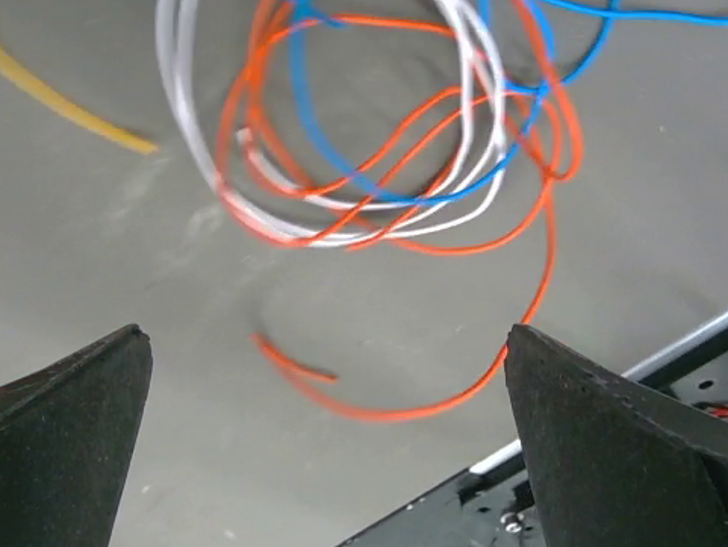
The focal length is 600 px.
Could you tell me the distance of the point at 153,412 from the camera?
28.5 cm

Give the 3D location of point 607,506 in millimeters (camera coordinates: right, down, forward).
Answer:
(39, 37, 97)

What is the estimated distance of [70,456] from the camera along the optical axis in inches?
4.01

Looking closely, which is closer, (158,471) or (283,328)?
(283,328)

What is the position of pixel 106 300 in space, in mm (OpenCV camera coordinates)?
(-104, 11, 235)

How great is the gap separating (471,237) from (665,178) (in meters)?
0.07

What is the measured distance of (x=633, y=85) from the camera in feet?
0.63

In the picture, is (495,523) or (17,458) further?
(495,523)

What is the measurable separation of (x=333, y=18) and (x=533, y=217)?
0.10 m

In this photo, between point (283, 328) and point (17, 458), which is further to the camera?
point (283, 328)

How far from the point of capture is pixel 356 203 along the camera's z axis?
0.702ft

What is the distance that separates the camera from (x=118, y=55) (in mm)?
172

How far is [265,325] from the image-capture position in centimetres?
25.1

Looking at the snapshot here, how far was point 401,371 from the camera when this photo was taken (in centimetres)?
27.9

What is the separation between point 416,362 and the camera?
276 mm

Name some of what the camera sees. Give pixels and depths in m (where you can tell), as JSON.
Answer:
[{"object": "blue cable", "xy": [675, 15]}, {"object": "tabletop", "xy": [24, 265], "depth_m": 0.220}, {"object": "red cable", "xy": [288, 361]}, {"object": "yellow cable", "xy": [9, 65]}]

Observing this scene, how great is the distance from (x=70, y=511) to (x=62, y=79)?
13.1 cm

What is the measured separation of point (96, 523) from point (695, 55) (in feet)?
0.69
